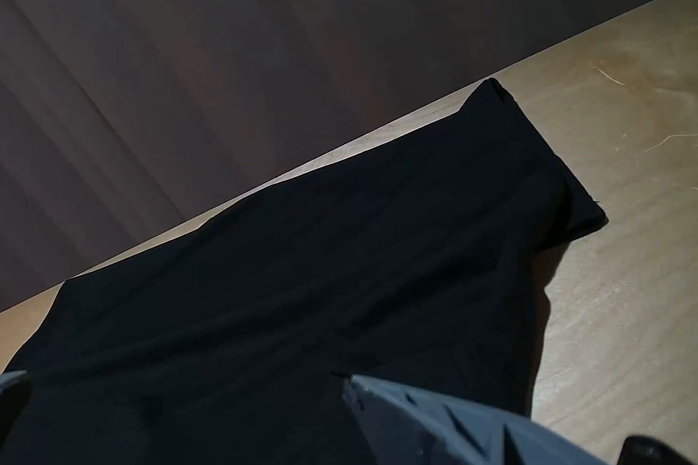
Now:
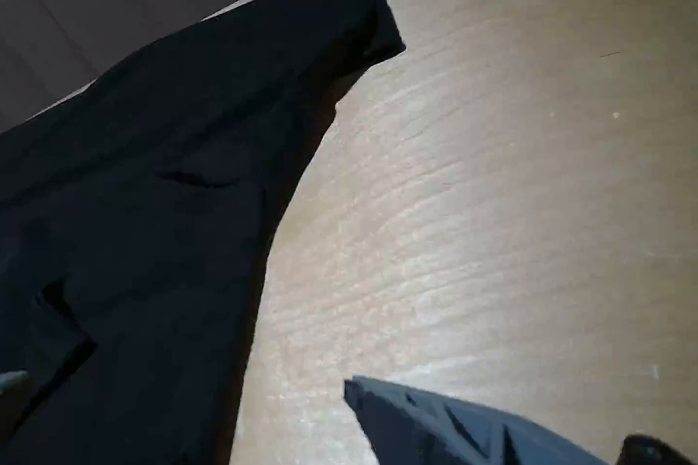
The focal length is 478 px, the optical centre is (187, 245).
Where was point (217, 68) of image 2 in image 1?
[360, 226]
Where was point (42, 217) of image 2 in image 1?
[163, 395]
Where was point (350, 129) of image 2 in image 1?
[575, 328]
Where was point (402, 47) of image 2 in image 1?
[605, 220]
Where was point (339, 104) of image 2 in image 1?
[550, 290]
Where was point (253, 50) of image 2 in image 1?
[404, 209]
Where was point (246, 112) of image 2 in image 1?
[425, 292]
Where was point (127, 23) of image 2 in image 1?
[194, 148]
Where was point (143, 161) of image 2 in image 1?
[292, 341]
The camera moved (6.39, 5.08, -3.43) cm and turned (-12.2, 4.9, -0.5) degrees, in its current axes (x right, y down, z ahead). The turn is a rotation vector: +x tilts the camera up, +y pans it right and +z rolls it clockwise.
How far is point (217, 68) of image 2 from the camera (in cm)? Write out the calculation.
Match in image 1: (360, 226)
Lens distortion: small
Corrected for the turn = (360, 226) rotated by (12.2, -4.9, 0.5) degrees = (320, 125)
Disparity in x = 320 − 217 = 103 px
Pixels from centre = 320 − 187 = 133 px
Depth = (focal length × move right − pixels from centre × move ahead) ÷ disparity = (478 × 6.39 − 133 × (-3.43)) ÷ 103 = (3054.42 − (-456.19)) ÷ 103 = 3510.61 ÷ 103 = 34.1 cm
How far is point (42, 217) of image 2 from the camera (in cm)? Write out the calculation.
Match in image 1: (163, 395)
Lens distortion: small
Corrected for the turn = (163, 395) rotated by (12.2, -4.9, 0.5) degrees = (123, 289)
Disparity in x = 123 − 42 = 81 px
Pixels from centre = 123 − 187 = -64 px
Depth = (focal length × move right − pixels from centre × move ahead) ÷ disparity = (478 × 6.39 − (-64) × (-3.43)) ÷ 81 = (3054.42 − 219.52) ÷ 81 = 2834.9 ÷ 81 = 35.0 cm
